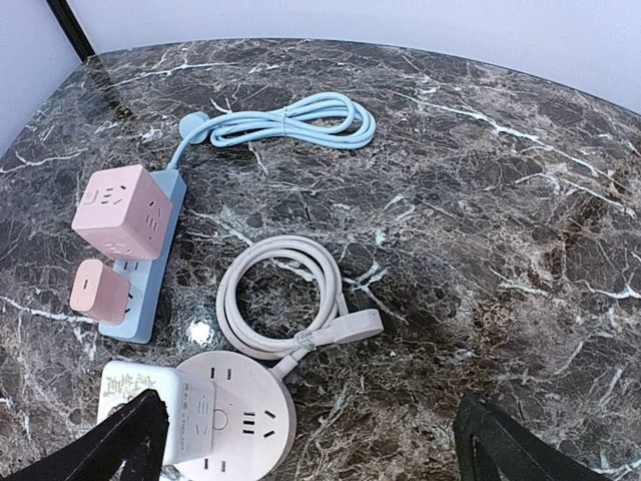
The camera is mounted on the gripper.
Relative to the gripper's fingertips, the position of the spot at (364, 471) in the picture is lower.
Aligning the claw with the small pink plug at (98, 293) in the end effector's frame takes 161 millimeters to the left and 44 millimeters down.
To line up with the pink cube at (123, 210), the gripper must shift left.
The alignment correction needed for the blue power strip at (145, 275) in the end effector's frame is 143 millimeters to the left and 55 millimeters down.
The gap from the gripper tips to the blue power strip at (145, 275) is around 228 millimeters.
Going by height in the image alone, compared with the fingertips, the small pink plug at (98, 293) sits higher.
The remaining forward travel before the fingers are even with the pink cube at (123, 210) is 155 millimeters.
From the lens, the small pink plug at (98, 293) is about 223 millimeters away.
